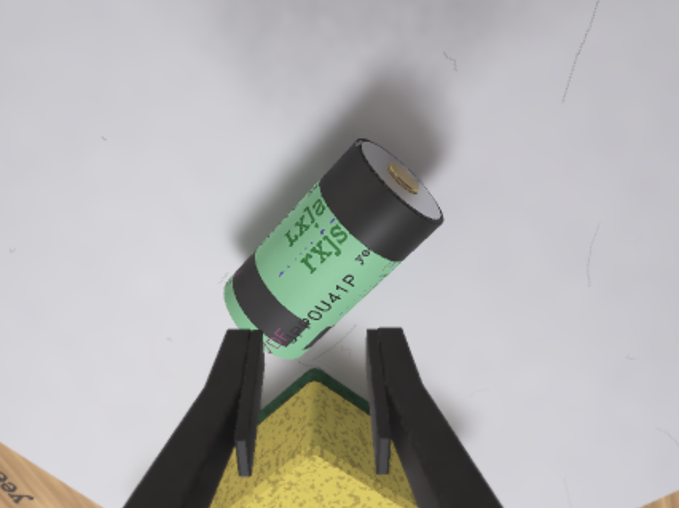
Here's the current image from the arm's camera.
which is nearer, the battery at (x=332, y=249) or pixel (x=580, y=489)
The battery at (x=332, y=249), I think.
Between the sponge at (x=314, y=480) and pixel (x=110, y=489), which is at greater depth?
pixel (x=110, y=489)
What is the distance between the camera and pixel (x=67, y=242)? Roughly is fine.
0.20 metres, roughly.
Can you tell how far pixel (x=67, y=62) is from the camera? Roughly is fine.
Roughly 0.17 metres from the viewpoint.
